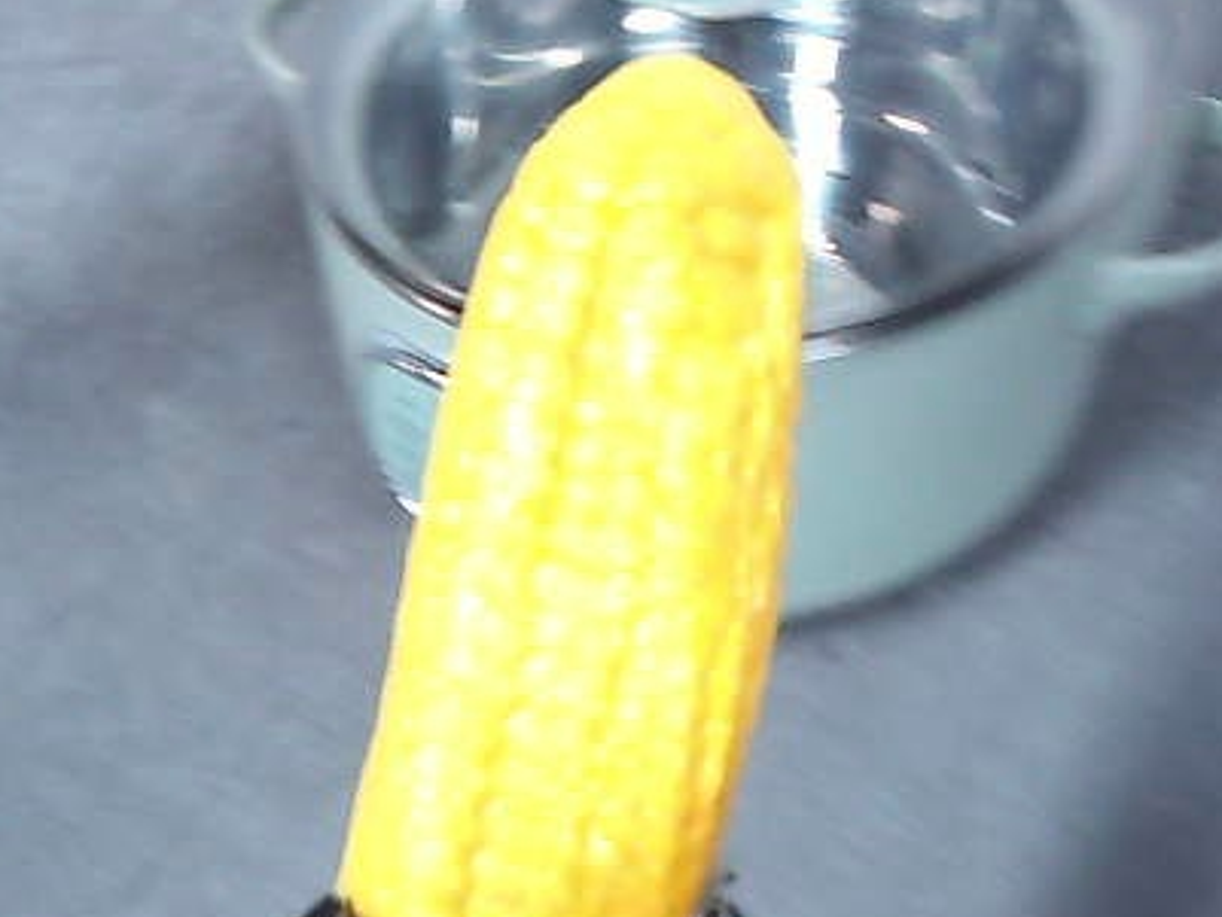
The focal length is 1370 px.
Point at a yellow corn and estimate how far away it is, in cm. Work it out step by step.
Location: (586, 623)
Endpoints: (381, 707), (739, 767)
Apparent span = sqrt((739 - 381)^2 + (767 - 707)^2) = 363 px
Actual span: about 3.2 cm
Depth = focal length * actual span / apparent span = 1370 * 3.2 / 363 = 12.1 cm
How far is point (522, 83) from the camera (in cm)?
44.3
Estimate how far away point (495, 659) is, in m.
0.12
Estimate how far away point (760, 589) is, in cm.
11.7
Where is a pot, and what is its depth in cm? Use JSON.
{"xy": [985, 105], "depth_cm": 41.6}
